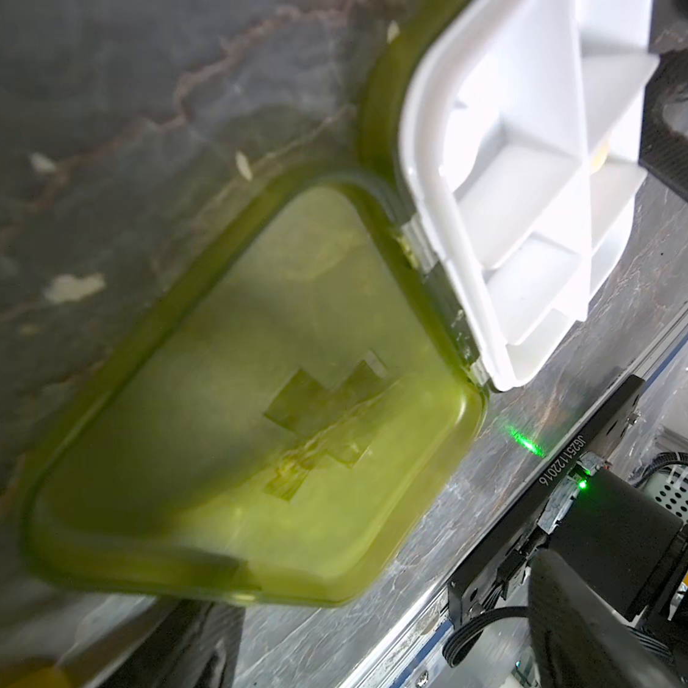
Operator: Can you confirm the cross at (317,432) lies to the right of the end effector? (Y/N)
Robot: N
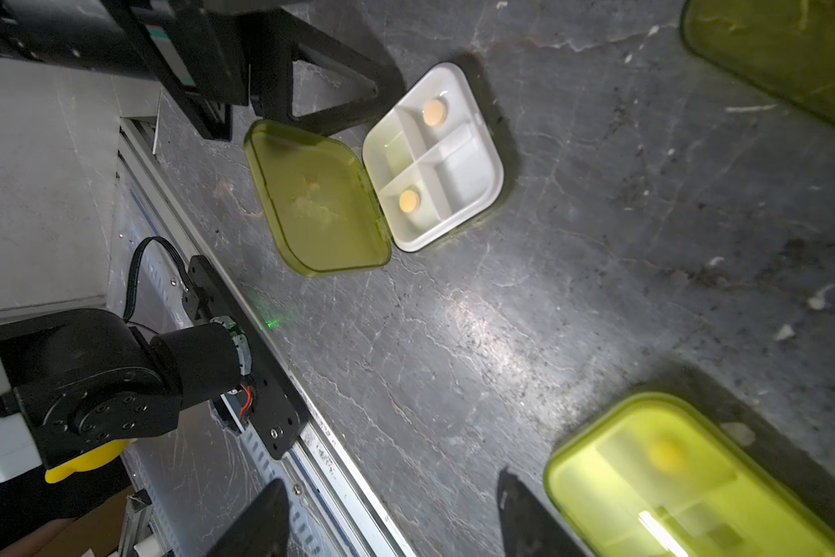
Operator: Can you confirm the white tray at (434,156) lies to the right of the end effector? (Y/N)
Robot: Y
